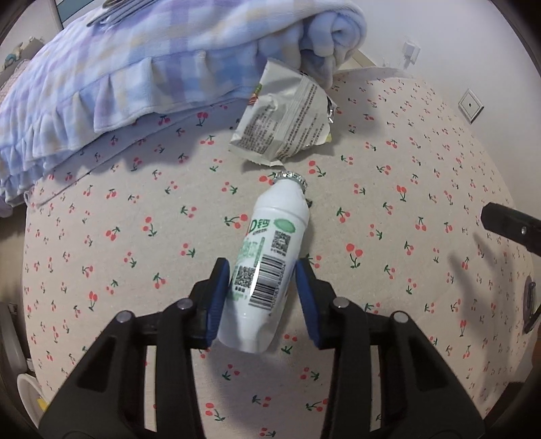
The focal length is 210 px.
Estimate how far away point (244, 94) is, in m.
0.191
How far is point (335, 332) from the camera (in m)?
0.062
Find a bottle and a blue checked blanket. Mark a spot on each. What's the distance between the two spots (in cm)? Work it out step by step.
Bottle: pixel (254, 304), depth ≈ 9.0 cm
Blue checked blanket: pixel (179, 55), depth ≈ 12.6 cm
Difference across the image ≈ 18.5 cm
Depth difference = 12.6 − 9.0 = 3.6 cm
Straight-line distance = √(difference across the image² + depth difference²) = √(18.5² + 3.6²) = 18.8 cm
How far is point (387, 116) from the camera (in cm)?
19.4
